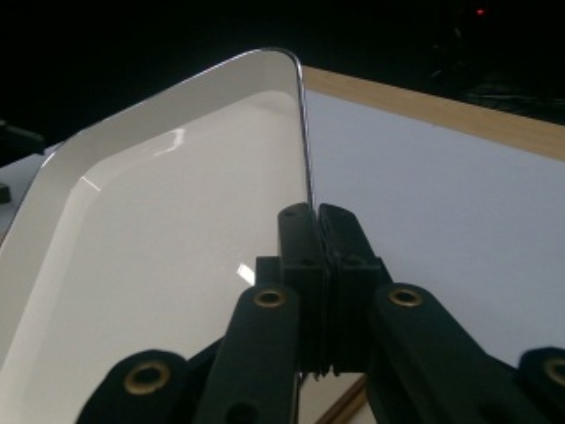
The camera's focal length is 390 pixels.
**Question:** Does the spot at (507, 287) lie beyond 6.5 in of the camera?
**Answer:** yes

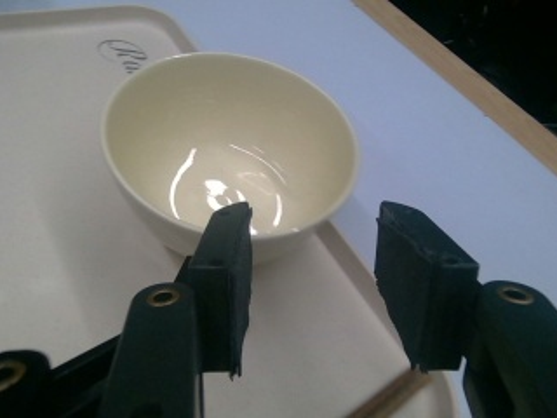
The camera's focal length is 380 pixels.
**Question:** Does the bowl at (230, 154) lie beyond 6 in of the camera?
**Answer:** yes

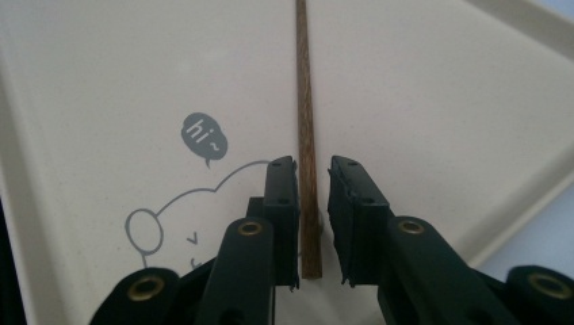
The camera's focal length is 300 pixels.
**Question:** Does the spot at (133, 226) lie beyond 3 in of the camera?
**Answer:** yes

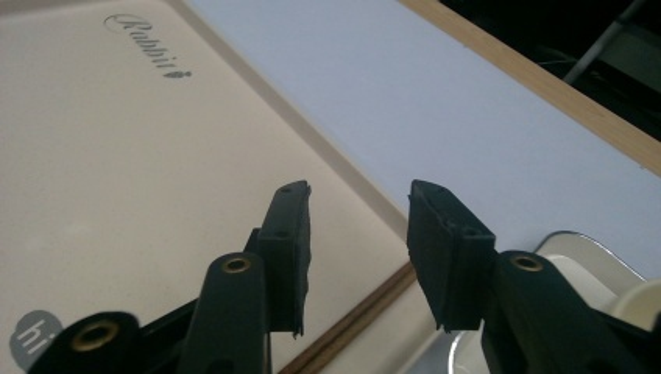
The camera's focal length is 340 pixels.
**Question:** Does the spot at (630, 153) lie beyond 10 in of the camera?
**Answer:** yes

